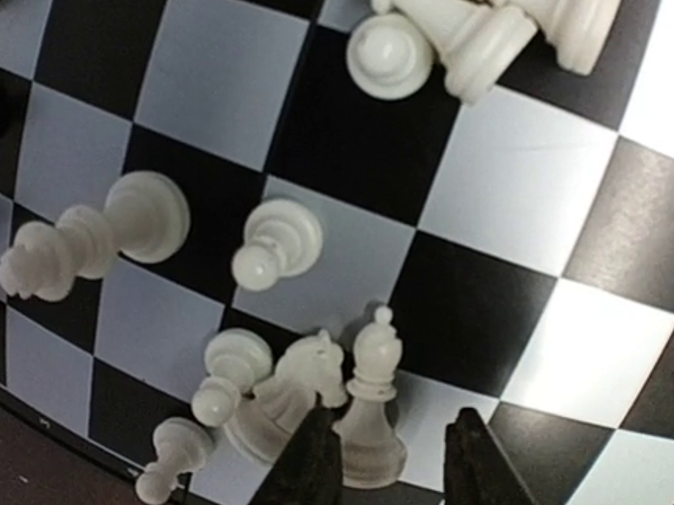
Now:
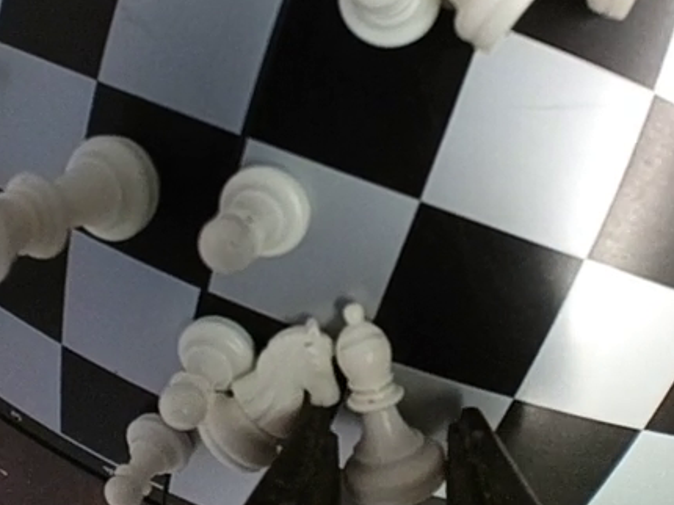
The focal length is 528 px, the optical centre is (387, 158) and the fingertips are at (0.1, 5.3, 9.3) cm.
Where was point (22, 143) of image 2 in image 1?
[61, 175]
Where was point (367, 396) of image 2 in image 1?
[376, 387]
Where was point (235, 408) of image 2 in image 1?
[256, 409]
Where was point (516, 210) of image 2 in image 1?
[499, 236]
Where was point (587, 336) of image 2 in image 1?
[563, 345]
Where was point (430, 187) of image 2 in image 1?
[425, 217]
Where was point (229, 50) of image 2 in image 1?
[251, 100]
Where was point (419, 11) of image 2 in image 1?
[415, 69]
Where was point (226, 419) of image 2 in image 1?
[248, 418]
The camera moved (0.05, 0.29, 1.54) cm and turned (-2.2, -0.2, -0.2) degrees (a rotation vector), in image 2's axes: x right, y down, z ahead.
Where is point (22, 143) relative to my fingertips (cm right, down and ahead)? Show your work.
In image 1: (61, 175)
Lens distortion: too large to triangulate
Estimated depth ≈ 9.4 cm
Right of the camera ≈ -7.7 cm
Down from the camera ≈ -0.3 cm
Offset = (right, down, depth) - fingertips = (-7.7, -0.3, 9.4) - (0.1, 5.3, 9.3) = (-7.8, -5.6, 0.1) cm
Between the fingers? no
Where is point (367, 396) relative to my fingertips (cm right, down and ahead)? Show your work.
In image 1: (376, 387)
Lens distortion: too large to triangulate
Estimated depth ≈ 8.3 cm
Right of the camera ≈ -0.3 cm
Down from the camera ≈ 4.0 cm
Offset = (right, down, depth) - fingertips = (-0.3, 4.0, 8.3) - (0.1, 5.3, 9.3) = (-0.4, -1.3, -1.0) cm
Between the fingers? maybe
